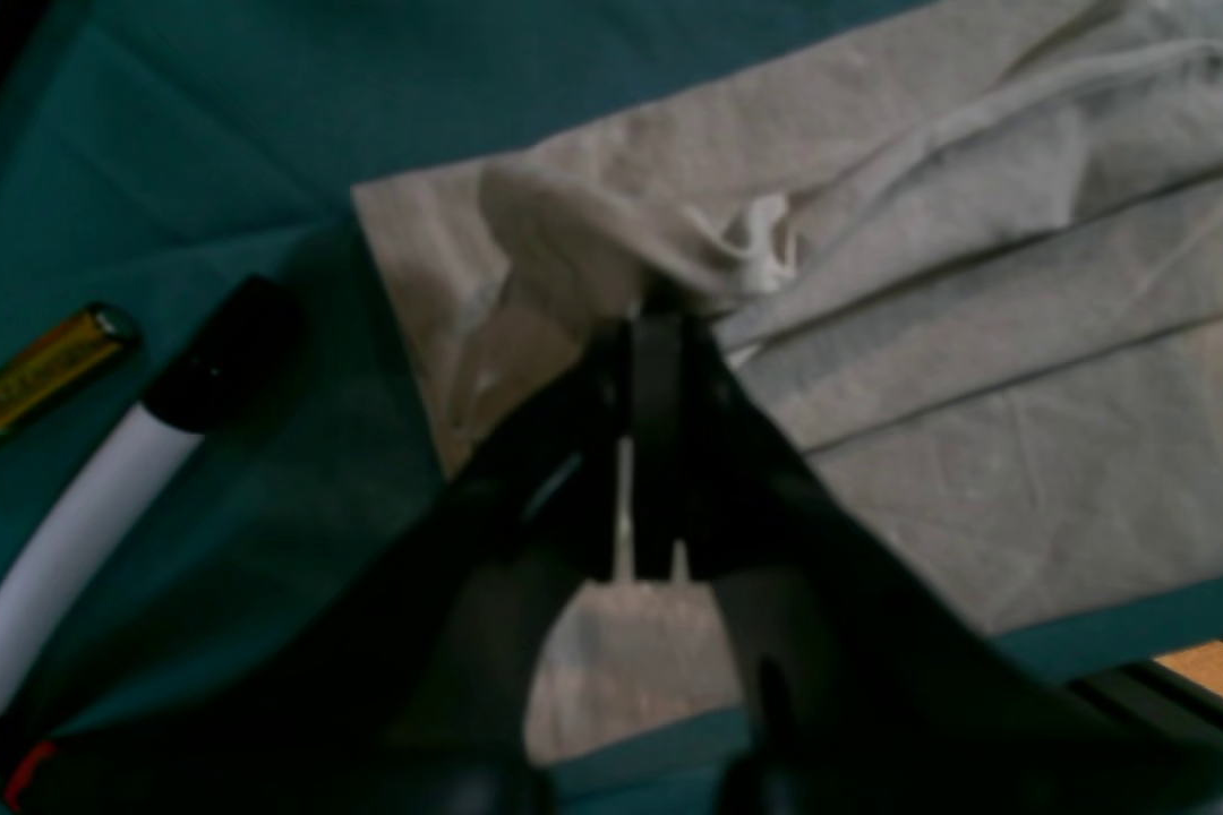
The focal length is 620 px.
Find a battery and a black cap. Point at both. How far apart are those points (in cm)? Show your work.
Battery: at (43, 376), depth ≈ 14.6 cm
Black cap: at (230, 352), depth ≈ 15.2 cm
Offset across the image ≈ 4.3 cm
Depth offset = 15.2 − 14.6 = 0.6 cm
Straight-line distance = √(offset across the image² + depth offset²) = √(4.3² + 0.6²) = 4.3 cm
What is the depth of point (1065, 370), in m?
0.17
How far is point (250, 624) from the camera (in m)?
0.17
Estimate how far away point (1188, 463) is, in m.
0.18
